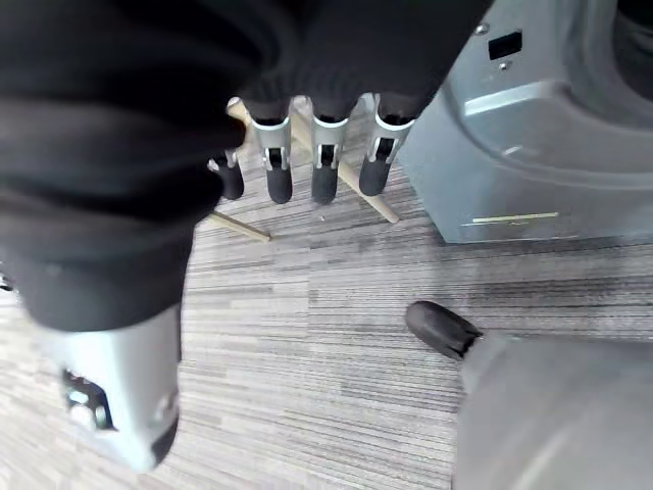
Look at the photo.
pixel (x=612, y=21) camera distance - 16.5 centimeters.
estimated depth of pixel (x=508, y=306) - 50.0 centimeters.
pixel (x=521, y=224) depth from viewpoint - 42.4 centimeters.
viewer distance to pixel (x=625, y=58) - 18.4 centimeters.
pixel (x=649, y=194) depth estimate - 31.2 centimeters.
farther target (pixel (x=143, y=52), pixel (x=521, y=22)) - Pixel (x=521, y=22).
